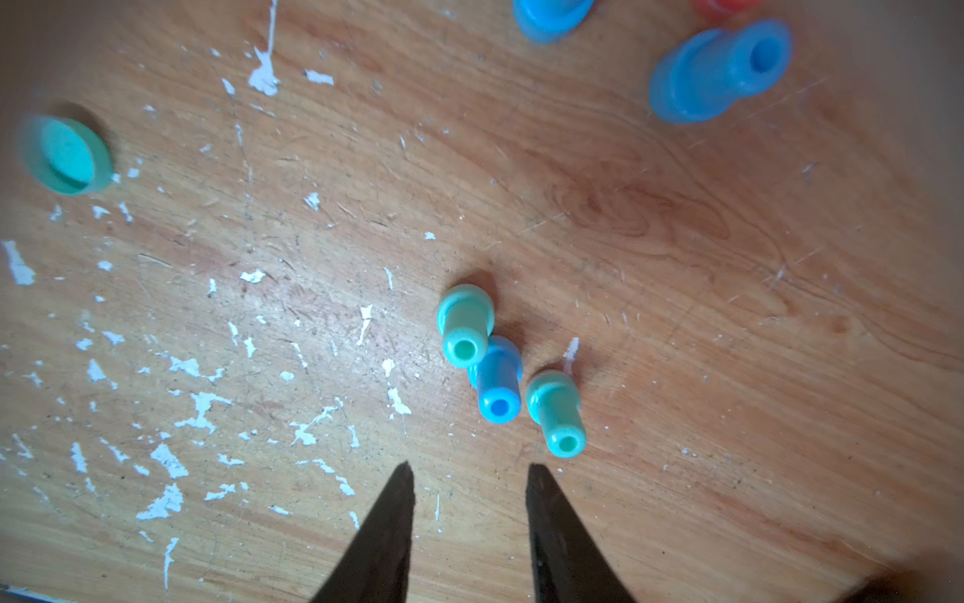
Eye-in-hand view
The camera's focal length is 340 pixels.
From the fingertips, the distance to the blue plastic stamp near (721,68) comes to five inches.
